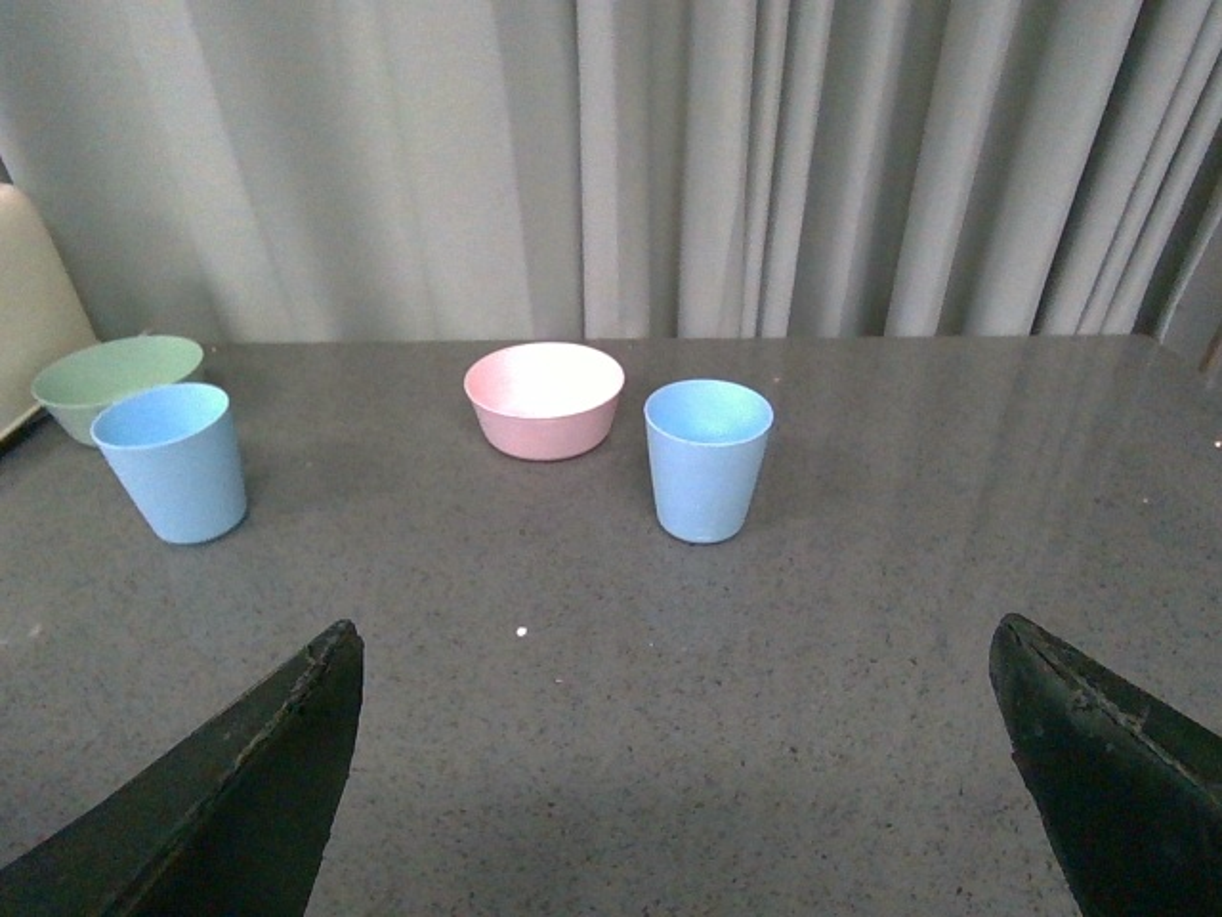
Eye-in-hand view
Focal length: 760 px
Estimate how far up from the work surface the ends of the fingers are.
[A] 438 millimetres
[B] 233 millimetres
[B]

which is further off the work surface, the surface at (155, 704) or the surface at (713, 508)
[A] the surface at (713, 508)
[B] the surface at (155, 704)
[A]

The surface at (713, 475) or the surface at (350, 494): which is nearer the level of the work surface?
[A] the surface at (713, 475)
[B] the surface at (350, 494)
[B]

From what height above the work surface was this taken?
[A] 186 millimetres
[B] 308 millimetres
[B]

